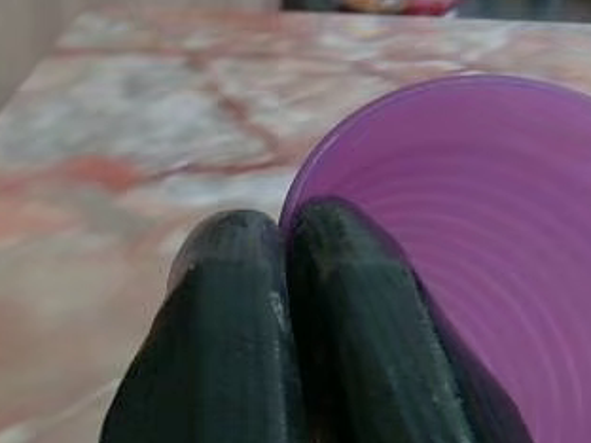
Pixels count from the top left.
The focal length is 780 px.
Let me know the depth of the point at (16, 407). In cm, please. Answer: 29.2 cm.
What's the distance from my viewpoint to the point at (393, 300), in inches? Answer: 2.8 in.
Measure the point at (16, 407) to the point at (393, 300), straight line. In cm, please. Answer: 25.8 cm.
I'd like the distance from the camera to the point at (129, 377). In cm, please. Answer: 6.9 cm.
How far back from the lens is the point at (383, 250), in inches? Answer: 3.1 in.
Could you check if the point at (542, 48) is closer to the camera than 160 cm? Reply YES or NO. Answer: YES.
